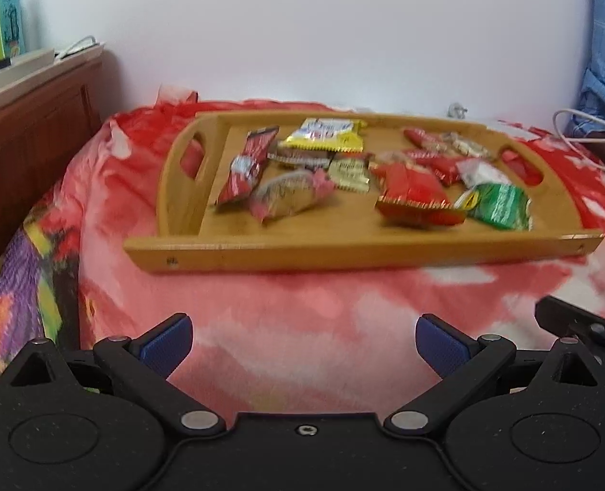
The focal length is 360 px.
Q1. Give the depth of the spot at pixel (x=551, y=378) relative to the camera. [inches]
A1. The camera is 2.6 in from the spot at pixel (x=551, y=378).

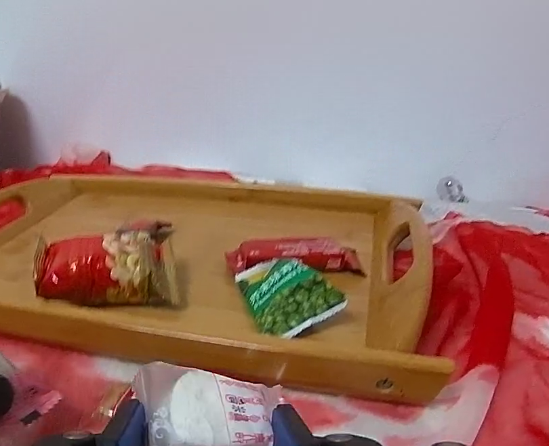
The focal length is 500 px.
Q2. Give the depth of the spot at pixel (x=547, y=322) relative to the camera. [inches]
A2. The camera is 11.8 in from the spot at pixel (x=547, y=322).

